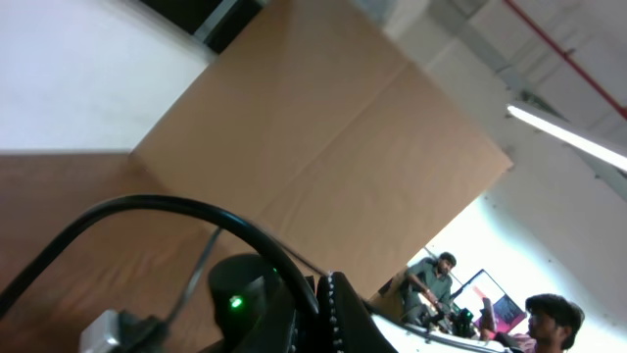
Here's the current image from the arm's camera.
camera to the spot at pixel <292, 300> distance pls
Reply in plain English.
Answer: In camera coordinates, the spot at pixel <292, 300> has a depth of 0.074 m.
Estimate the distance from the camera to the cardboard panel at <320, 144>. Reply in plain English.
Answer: The cardboard panel at <320, 144> lies at roughly 0.922 m from the camera.
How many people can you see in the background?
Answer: I can see two people.
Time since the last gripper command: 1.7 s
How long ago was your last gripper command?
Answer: 1.7 s ago
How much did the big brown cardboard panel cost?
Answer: I can't tell from the photo what the cardboard panel cost.
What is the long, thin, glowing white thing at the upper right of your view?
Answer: A tube light
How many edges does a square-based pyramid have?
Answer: Eight edges
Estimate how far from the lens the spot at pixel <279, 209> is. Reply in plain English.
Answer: Seen from the camera, the spot at pixel <279, 209> lies at a depth of 0.949 m.
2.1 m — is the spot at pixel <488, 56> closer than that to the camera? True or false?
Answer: false
